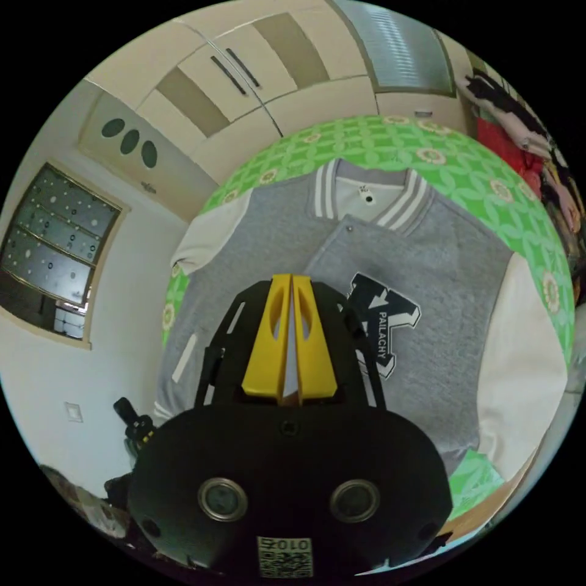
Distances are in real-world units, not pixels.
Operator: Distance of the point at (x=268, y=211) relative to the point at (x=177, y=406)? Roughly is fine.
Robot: 497 mm
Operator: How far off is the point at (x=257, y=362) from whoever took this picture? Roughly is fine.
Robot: 68 mm
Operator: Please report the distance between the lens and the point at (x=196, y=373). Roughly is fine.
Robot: 308 mm
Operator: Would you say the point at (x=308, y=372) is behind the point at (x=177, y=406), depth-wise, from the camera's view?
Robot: no
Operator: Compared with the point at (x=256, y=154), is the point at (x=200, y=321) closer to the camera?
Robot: yes
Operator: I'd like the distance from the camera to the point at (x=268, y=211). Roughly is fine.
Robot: 342 mm
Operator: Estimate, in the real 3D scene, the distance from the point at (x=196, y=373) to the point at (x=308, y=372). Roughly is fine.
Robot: 347 mm
